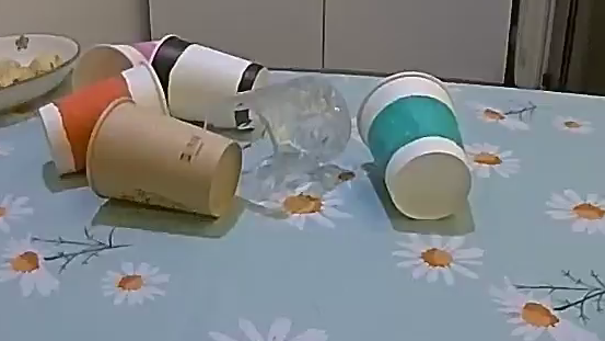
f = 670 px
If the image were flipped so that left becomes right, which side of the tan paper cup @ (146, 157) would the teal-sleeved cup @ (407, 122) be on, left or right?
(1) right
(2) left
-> (2) left
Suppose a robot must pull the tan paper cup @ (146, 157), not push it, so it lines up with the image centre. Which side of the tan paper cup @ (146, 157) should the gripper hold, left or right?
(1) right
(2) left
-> (1) right
